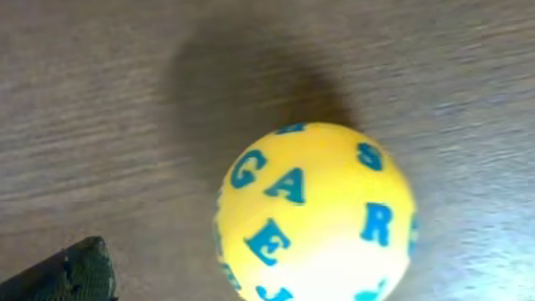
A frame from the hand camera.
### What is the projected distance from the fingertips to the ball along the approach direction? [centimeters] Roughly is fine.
3

